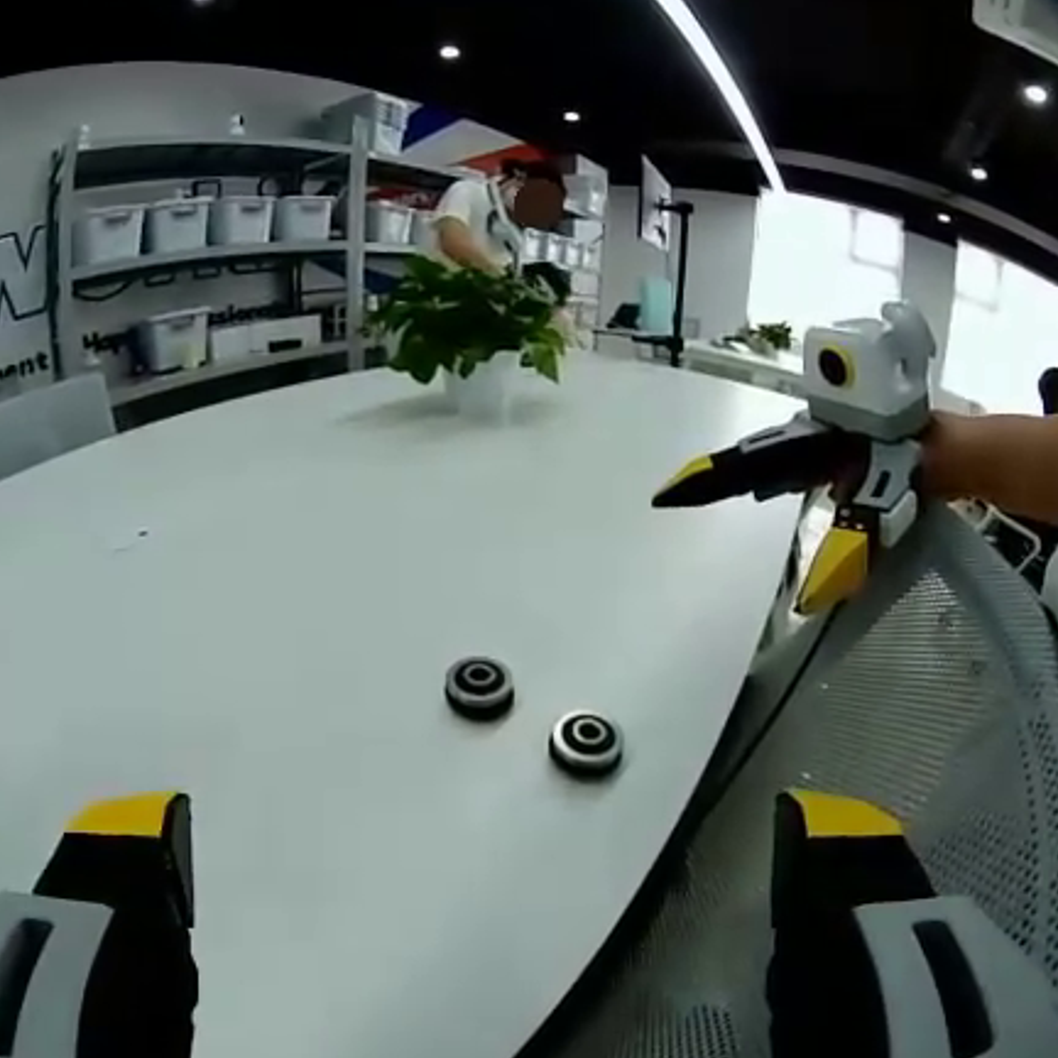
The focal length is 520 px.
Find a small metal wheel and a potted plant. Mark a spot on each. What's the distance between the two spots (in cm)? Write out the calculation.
Small metal wheel: at (478, 684), depth ≈ 31.2 cm
Potted plant: at (468, 324), depth ≈ 84.6 cm
Gap in the image plane ≈ 49.5 cm
Depth gap = 84.6 - 31.2 = 53.4 cm
Distance = sqrt(gap in the image plane^2 + depth gap^2) = sqrt(49.5^2 + 53.4^2) = 72.8 cm
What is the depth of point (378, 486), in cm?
63.5
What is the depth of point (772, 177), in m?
3.385
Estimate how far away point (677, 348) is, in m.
2.008
